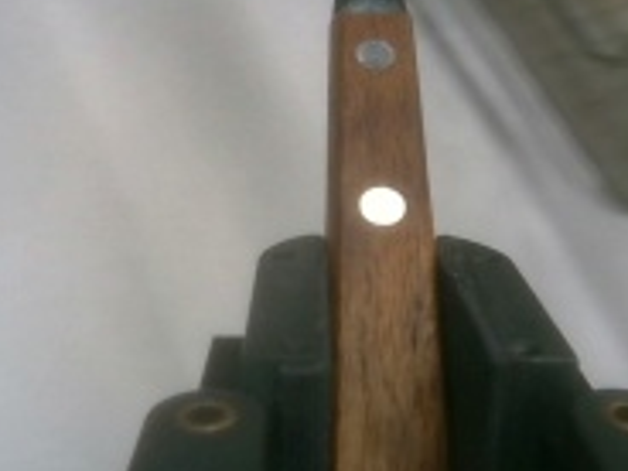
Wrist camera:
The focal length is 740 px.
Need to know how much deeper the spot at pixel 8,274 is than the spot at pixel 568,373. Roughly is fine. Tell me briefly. Approximately 0.12 m.
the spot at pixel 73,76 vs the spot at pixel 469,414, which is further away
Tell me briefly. Looks like the spot at pixel 73,76.
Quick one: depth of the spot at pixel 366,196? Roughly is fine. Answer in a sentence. I'd estimate 0.09 m.
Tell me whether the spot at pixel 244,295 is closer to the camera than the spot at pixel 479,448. no
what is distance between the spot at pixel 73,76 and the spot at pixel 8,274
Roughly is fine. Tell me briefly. Straight line: 0.07 m.
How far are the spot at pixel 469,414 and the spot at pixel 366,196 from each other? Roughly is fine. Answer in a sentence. That's roughly 0.03 m.
